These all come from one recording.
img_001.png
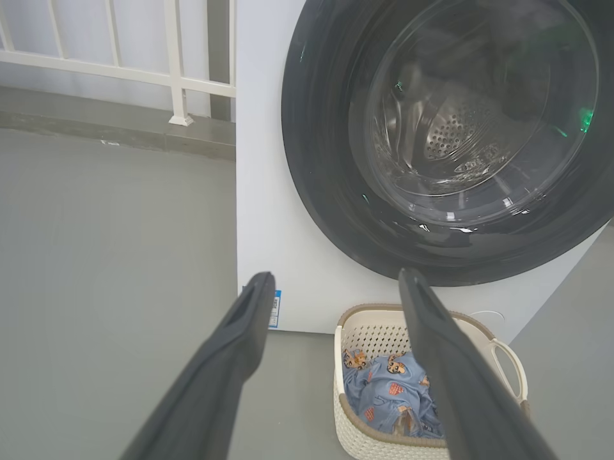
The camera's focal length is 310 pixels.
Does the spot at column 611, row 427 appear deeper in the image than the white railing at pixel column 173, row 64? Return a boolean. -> False
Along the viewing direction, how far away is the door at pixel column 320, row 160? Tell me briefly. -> Somewhere near 38.3 centimeters.
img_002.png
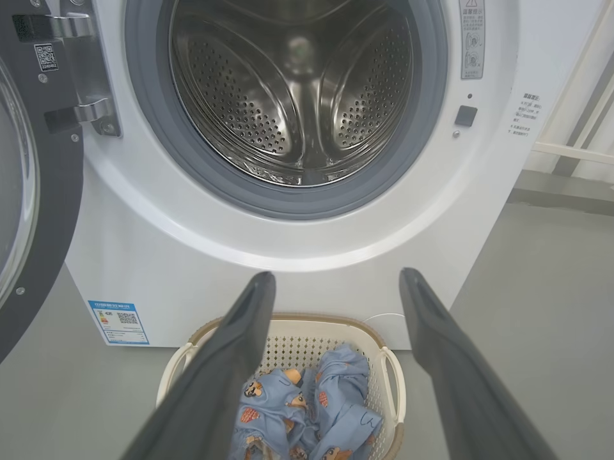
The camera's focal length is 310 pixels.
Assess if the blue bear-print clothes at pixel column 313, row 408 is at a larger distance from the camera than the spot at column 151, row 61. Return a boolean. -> True
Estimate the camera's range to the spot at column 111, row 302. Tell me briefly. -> The depth is 49.1 centimeters.
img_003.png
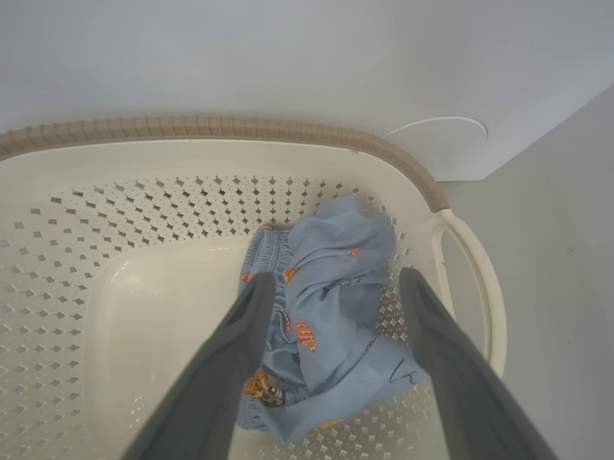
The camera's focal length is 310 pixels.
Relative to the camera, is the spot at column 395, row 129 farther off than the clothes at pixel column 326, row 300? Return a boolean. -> True
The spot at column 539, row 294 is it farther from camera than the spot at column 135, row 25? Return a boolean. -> True
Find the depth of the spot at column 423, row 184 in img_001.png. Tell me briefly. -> Estimated at 47.5 centimeters.
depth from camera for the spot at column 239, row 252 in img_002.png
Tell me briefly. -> Depth: 45.6 centimeters.
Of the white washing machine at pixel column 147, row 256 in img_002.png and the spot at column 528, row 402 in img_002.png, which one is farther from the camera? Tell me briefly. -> The spot at column 528, row 402 in img_002.png, I'd say.
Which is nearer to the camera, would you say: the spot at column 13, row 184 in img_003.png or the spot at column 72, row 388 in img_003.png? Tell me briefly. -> The spot at column 13, row 184 in img_003.png.
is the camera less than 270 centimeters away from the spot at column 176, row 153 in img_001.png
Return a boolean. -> True
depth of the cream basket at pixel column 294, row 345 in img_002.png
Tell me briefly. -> 52.1 centimeters.
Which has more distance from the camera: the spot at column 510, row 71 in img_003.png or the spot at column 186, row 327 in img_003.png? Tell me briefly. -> Looks like the spot at column 186, row 327 in img_003.png.
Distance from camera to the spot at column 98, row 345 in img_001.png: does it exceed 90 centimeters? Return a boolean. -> False
